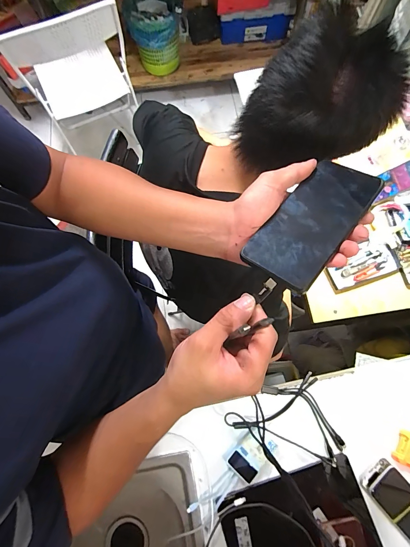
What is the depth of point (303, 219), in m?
0.285
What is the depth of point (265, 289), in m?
0.264
